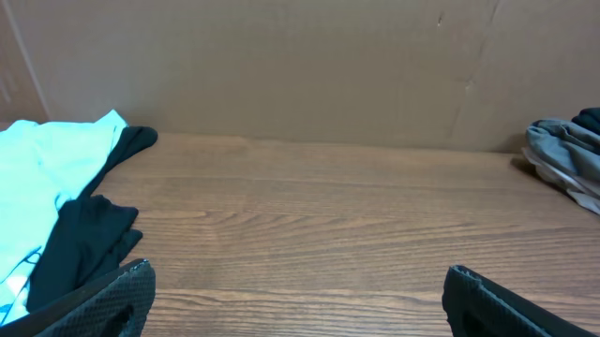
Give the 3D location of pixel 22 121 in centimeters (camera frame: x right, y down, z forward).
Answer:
(-48.9, -8.5, 52.9)

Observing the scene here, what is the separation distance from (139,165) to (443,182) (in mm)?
509

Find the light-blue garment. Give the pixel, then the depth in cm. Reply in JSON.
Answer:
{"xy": [47, 178], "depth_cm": 36.6}

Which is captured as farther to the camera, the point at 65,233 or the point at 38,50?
the point at 38,50

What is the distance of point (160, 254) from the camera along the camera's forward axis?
32.5cm

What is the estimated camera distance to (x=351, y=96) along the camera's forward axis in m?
0.589

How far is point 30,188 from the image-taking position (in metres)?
0.344

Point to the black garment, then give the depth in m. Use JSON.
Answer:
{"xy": [84, 243], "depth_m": 0.294}

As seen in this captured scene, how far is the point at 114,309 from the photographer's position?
0.076 m

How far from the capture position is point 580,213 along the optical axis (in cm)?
47.6

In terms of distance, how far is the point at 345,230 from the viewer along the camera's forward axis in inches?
15.30

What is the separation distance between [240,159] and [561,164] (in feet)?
1.825

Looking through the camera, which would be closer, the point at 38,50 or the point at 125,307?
the point at 125,307

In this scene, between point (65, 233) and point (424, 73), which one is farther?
point (424, 73)

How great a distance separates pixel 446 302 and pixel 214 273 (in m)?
0.261

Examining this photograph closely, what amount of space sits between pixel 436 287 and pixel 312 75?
0.404 meters

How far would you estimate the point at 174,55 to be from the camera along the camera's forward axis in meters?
0.530

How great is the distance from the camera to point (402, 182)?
0.515 metres

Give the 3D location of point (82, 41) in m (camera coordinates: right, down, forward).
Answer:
(-0.369, -0.216, 0.510)
